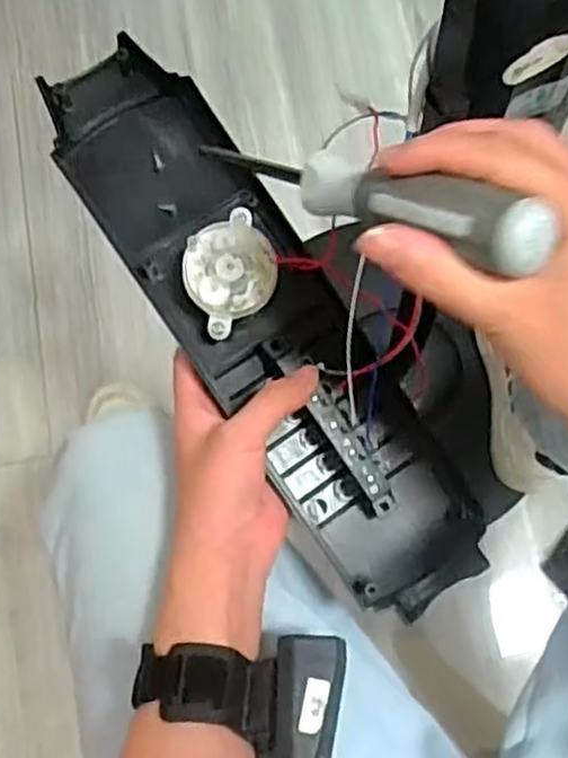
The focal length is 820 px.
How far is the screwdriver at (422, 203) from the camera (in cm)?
32.7
